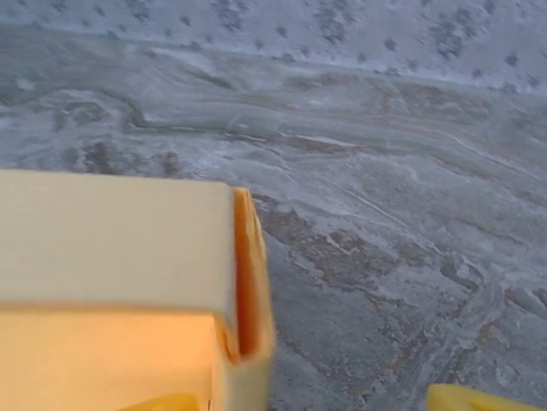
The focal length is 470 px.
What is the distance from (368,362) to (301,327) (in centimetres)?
4.3

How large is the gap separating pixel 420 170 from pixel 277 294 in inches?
5.99

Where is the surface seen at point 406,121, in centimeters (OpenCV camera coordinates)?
(11.4, -7.2, 39.8)

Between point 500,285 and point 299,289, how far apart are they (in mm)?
122

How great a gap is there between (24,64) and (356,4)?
14.00 inches

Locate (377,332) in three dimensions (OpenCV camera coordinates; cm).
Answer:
(5.9, 7.2, 25.7)

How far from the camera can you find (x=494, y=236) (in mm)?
299

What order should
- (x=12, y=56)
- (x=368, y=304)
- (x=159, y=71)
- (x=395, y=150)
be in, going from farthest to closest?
(x=12, y=56)
(x=159, y=71)
(x=395, y=150)
(x=368, y=304)

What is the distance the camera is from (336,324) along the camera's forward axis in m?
0.264

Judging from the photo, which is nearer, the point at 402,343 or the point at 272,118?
the point at 402,343

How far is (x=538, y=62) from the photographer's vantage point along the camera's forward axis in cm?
42.1

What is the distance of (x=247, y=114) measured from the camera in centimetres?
42.5

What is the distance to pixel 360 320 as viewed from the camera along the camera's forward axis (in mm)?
264

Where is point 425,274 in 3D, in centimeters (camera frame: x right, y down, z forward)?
(9.4, 4.3, 28.2)

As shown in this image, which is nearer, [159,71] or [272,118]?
[272,118]

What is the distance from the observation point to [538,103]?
0.401 m

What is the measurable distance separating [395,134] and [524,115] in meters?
0.117

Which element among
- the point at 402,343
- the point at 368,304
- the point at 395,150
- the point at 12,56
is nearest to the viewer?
the point at 402,343

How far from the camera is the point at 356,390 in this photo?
23.4cm

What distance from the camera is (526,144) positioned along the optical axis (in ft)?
1.193

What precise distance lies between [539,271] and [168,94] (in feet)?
1.161

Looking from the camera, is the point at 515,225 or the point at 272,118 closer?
the point at 515,225

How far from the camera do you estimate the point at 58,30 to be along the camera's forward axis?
0.630m
